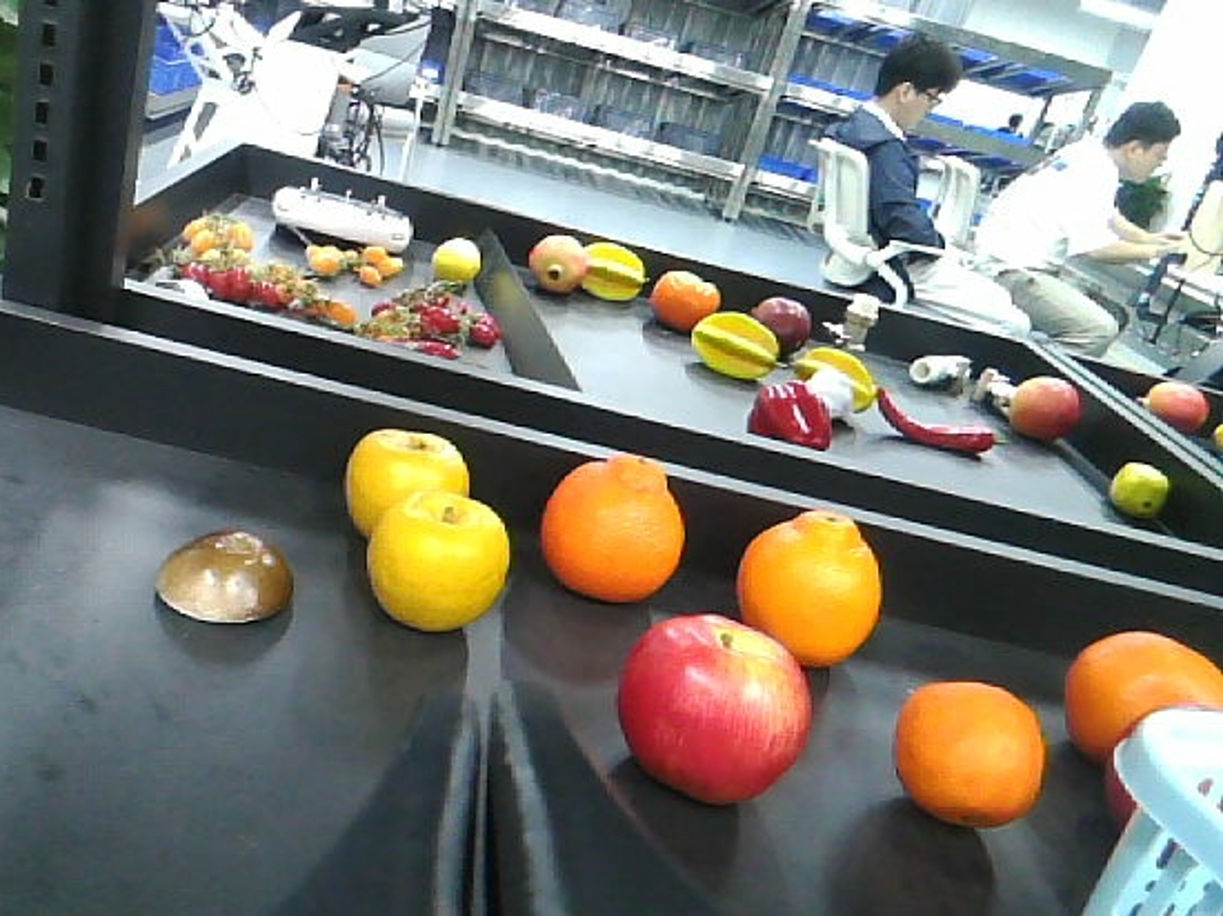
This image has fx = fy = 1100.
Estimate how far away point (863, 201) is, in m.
3.269
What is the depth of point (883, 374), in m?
1.478
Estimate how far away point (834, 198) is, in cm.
335.8
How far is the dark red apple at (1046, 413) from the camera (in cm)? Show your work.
Physical size ≈ 7.8 cm
Edge pixels: (1046, 376), (1046, 441)
Size in pixels = 441 − 376 = 65 px
Depth = focal length × physical size ÷ size in pixels = 1100 × 7.8 ÷ 65 = 132.0 cm
